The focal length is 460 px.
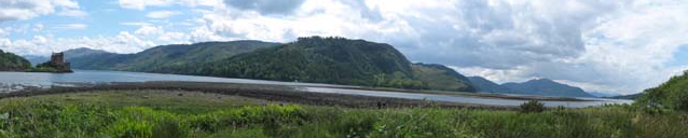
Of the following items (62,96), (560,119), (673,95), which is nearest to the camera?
(560,119)

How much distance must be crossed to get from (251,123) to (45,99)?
3315 cm

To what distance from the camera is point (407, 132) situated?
8.26m

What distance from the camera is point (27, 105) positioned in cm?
1409

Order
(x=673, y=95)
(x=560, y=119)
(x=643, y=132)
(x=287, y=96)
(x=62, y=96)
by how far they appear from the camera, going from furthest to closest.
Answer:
(x=287, y=96) → (x=62, y=96) → (x=673, y=95) → (x=560, y=119) → (x=643, y=132)

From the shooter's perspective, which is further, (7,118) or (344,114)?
(344,114)

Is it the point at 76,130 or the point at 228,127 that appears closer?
the point at 76,130

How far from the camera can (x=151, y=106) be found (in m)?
33.2

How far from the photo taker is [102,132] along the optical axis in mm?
7940

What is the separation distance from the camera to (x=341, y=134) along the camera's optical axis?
9.24 meters

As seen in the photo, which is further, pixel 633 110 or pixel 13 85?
pixel 13 85

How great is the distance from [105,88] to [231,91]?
17.1 m

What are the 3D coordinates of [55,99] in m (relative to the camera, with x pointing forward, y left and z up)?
(37.06, 23.42, -2.50)

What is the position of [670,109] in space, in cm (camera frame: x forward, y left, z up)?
(2239, -1544, -192)

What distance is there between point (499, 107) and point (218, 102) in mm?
41629

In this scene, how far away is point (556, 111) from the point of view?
14.1m

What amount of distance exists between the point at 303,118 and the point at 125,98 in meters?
35.3

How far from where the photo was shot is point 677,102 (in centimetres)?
2652

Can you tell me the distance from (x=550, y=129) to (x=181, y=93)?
53896mm

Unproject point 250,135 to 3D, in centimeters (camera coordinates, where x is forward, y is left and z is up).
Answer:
(810, 164, -116)

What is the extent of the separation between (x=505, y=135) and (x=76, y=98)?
130ft

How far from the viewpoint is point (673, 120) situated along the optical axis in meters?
13.3

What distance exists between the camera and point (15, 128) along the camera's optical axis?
27.1 ft
